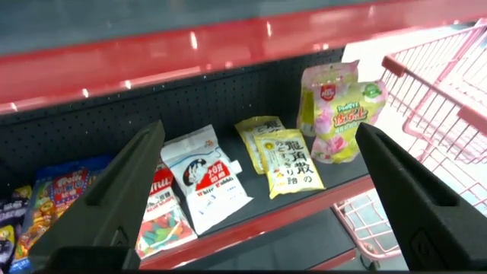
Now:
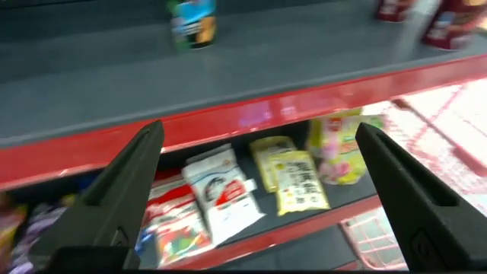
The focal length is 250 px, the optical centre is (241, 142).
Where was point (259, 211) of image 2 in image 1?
[246, 195]
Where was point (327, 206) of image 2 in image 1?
[322, 186]
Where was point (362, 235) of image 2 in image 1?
[359, 221]
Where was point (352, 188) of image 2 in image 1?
[348, 166]
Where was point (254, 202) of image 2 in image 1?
[240, 185]
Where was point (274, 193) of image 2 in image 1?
[264, 174]
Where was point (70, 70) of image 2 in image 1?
out of view
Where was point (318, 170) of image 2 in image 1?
[310, 149]
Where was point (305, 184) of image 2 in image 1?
[297, 163]
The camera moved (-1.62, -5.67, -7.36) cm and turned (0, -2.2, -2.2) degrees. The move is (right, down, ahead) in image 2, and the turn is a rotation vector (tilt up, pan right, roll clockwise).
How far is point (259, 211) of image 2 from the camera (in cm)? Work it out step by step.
Match in image 1: (246, 195)
Lens distortion: small
Without the rotation = (246, 195) rotated by (0, 2.2, 2.2) degrees = (254, 195)
Shift in y = 195 − 211 = -16 px
Pixels from centre = 195 − 142 = 53 px
Depth = (focal length × move down − pixels from centre × move ahead) / shift = (250 × (-5.67) − 53 × (-7.36)) / (-16) = (-1417.5 − (-390.08)) / (-16) = -1027.42 / (-16) = 64.2 cm
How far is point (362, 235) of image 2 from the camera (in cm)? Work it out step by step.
Match in image 1: (359, 221)
Lens distortion: small
Without the rotation = (359, 221) rotated by (0, 2.2, 2.2) degrees = (368, 227)
Shift in y = 227 − 235 = -8 px, too small to triangulate
Depth by eye ≈ 101.3 cm
